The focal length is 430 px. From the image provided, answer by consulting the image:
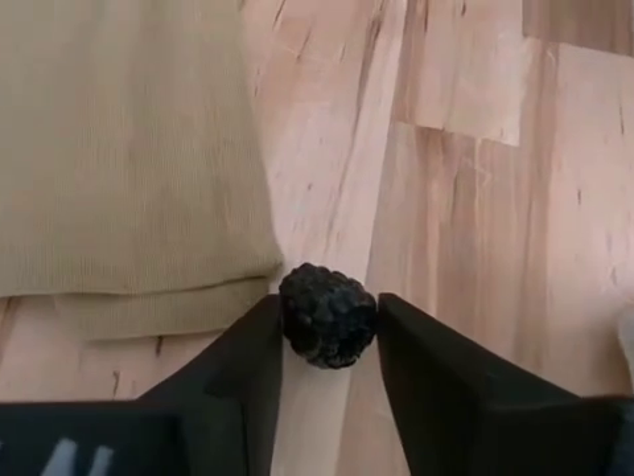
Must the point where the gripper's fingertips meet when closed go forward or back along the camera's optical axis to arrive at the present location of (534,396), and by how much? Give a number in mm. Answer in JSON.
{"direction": "back", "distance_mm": 50}

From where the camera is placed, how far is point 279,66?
5.80 inches

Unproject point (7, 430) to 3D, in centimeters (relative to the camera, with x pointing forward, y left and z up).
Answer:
(3.4, 2.6, -1.6)

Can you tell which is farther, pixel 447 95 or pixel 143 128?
pixel 447 95

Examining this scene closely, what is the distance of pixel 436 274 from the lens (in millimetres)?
126

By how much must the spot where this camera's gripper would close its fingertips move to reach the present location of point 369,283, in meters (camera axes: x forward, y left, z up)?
(0.013, -0.010, 0.006)

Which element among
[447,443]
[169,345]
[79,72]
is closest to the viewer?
[447,443]

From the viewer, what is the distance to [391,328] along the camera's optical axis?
0.300ft

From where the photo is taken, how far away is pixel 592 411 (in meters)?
0.040

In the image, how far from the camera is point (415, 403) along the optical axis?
81mm

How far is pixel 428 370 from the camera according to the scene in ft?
0.243

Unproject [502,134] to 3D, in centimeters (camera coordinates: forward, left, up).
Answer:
(14.7, -6.2, 3.5)

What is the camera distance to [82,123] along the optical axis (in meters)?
0.125

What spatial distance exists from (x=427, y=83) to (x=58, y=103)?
0.121m

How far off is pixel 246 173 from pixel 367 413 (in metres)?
0.075

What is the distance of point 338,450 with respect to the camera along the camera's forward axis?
0.352 ft

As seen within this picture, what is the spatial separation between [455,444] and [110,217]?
0.326 ft

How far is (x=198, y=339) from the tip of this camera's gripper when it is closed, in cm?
3.8

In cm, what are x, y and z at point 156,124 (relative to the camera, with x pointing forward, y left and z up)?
(12.8, 4.9, 3.4)

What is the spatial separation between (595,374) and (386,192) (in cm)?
7.7

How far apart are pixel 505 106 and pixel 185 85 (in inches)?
4.27

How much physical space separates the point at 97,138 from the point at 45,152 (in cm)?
1.6

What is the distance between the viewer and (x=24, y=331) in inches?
4.31

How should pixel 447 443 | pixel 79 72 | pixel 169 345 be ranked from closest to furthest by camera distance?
pixel 447 443
pixel 169 345
pixel 79 72

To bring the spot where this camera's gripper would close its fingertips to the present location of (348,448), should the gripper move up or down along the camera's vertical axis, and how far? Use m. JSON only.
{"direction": "down", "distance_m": 0.034}

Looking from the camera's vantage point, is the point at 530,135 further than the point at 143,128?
Yes

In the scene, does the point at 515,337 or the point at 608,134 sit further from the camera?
the point at 608,134
